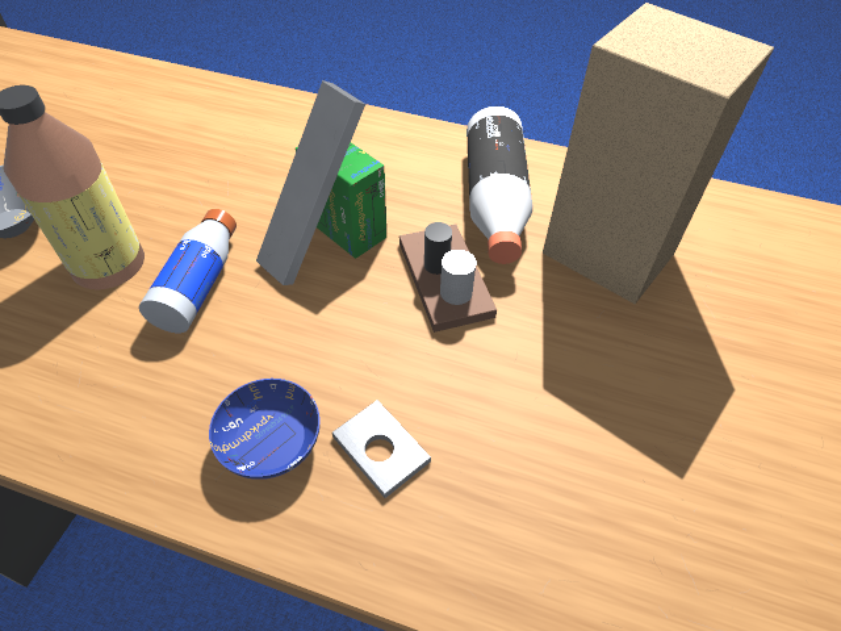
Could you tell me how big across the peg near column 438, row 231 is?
2.4 centimetres
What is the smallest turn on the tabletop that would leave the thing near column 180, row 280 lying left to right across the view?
78°
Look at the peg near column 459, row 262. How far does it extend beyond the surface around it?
3.9 centimetres
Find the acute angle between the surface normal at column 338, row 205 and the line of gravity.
90°
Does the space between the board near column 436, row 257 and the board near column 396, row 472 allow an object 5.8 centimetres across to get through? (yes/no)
Yes
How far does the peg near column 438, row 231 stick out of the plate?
4.3 centimetres
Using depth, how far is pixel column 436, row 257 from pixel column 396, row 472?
19.5 centimetres
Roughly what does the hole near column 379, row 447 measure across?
2.2 centimetres
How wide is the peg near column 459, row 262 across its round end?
2.9 centimetres
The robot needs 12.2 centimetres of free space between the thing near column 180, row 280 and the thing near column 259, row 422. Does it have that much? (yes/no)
No
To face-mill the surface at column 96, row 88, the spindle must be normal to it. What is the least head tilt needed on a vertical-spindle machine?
0°
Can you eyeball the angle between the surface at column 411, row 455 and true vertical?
90°
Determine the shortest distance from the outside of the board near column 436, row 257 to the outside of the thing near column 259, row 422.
12.5 centimetres
